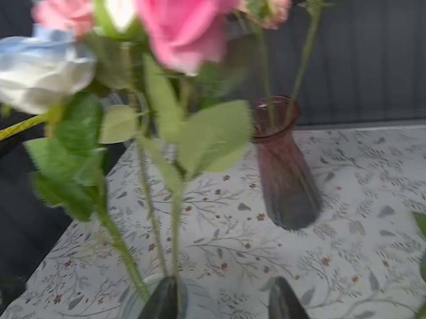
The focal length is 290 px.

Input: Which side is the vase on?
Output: right
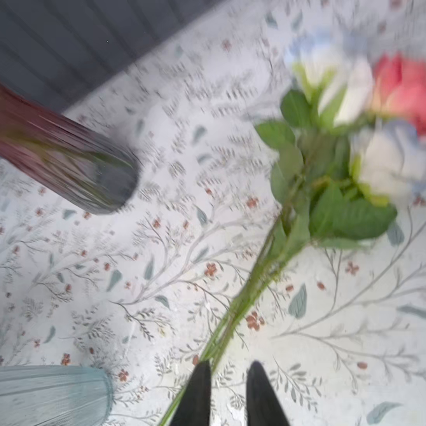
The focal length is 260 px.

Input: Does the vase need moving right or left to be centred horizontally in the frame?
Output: right
